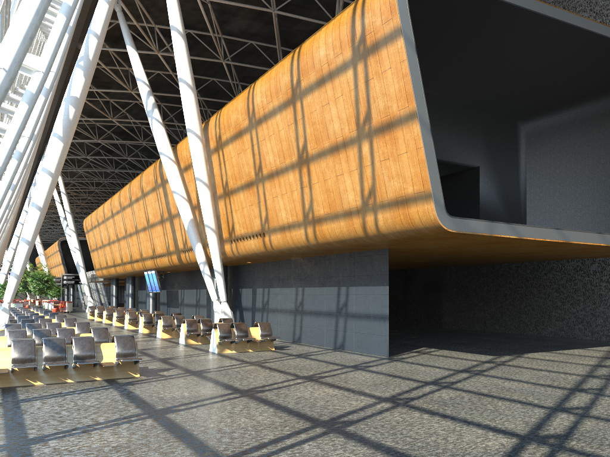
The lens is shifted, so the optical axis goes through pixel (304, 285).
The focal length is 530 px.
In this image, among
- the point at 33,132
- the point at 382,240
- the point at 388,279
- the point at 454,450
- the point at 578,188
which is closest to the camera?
the point at 454,450

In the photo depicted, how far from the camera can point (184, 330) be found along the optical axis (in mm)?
18165

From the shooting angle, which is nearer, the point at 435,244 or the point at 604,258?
the point at 435,244

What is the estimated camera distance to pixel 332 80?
12.3m

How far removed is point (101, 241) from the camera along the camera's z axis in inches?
1563

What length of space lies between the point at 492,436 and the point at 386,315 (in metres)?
8.23

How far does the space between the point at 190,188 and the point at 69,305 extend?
3104 centimetres

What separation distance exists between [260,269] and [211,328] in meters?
4.08

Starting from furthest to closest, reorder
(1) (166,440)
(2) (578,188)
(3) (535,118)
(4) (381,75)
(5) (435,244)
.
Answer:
(3) (535,118) > (2) (578,188) > (5) (435,244) > (4) (381,75) > (1) (166,440)

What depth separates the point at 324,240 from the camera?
1430 centimetres

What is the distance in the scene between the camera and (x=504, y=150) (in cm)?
2054

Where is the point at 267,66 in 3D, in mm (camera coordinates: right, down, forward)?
(-2696, -15634, 37433)

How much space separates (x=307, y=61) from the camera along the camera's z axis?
12948 mm

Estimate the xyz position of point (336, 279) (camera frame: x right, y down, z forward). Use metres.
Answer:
(1.02, -0.19, 16.81)

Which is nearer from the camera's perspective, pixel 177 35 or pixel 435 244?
pixel 435 244

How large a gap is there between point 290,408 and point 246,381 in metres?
2.70

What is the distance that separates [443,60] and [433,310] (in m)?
15.3

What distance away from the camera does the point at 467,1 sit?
11655mm

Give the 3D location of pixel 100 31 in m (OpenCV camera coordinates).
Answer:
(-6.36, -7.92, 16.37)

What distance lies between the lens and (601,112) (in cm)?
1864

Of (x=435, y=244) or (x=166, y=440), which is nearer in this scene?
(x=166, y=440)

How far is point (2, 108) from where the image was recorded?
33.2ft

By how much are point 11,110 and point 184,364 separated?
665 cm
